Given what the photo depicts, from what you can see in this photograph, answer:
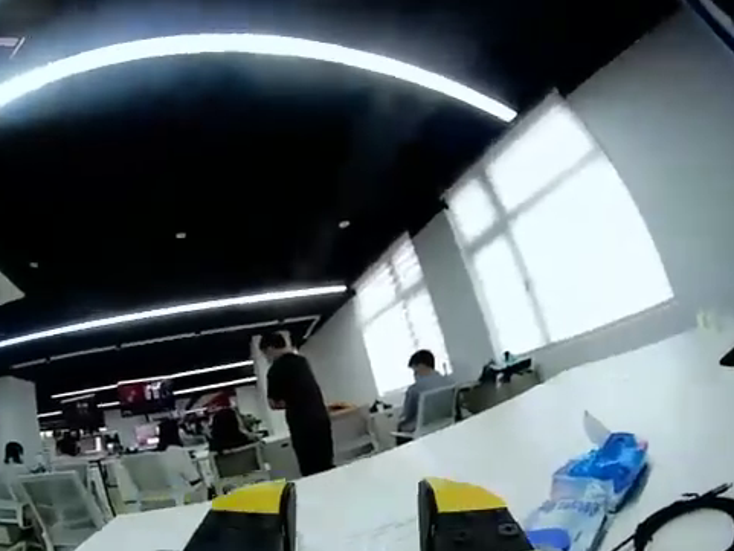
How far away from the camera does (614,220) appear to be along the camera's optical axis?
1.884 metres

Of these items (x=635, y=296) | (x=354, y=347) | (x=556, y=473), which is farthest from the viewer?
(x=354, y=347)

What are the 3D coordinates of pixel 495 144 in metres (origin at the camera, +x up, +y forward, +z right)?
(1.370, 2.902, 1.267)

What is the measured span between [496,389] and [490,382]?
0.339 ft

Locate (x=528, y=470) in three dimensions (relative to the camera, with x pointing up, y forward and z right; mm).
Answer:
(-333, 444, 293)

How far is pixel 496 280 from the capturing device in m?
2.992

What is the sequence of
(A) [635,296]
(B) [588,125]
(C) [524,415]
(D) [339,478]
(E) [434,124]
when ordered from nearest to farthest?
1. (D) [339,478]
2. (C) [524,415]
3. (A) [635,296]
4. (B) [588,125]
5. (E) [434,124]

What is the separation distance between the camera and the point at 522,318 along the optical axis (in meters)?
2.713

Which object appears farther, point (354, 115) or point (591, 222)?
point (354, 115)

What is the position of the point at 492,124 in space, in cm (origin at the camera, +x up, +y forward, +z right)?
(161.2, 291.5, 126.4)

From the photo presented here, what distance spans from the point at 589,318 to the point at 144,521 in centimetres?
287.9

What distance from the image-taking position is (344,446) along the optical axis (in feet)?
9.385

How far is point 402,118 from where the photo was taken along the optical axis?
2722 millimetres

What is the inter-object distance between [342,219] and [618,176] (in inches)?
121.78

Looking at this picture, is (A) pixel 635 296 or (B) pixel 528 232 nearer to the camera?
(A) pixel 635 296

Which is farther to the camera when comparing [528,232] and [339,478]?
[528,232]

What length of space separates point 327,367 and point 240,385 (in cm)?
172.1

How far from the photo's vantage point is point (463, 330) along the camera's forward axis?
11.039 ft

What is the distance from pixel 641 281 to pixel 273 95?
3.019 metres

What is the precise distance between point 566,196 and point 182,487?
3.945 meters

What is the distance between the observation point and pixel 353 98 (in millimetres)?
2408

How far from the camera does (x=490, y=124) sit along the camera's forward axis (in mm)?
2907

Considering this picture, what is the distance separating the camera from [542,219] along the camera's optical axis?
250.3 cm
